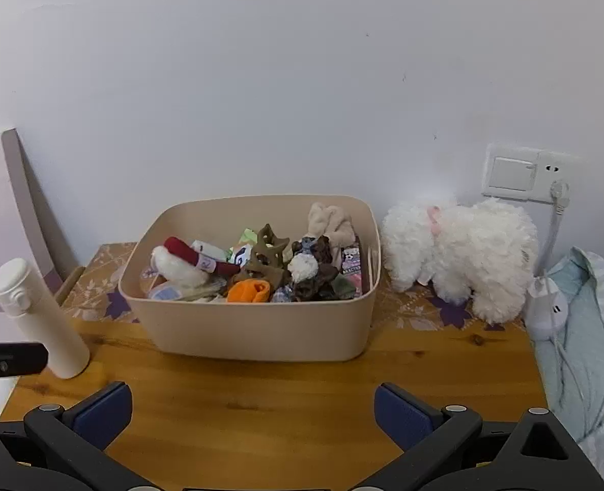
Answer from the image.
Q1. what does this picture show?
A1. a wooden table against a white wall with a tub of small soft items, a fluffy white plush and a pale bottle on it.

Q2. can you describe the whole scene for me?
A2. a beige tub full of small soft, colorful items sits on a wooden table next to a plain white wall. a fluffy white plush is to its right near a wall outlet with a plug in it, and a pale bottle stands on the left. dark gripper parts show along the bottom edge, and some light blue fabric is at the far right.

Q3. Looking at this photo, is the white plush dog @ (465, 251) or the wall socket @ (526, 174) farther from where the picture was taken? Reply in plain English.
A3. Probably the wall socket.

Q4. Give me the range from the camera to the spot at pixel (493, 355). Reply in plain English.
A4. I'd estimate 39.8 centimeters.

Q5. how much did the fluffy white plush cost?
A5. can't tell from a photo

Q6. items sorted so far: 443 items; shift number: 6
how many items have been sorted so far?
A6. 443 items have been sorted so far.

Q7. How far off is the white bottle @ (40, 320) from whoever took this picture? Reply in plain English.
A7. Its depth is about 34.8 centimeters.

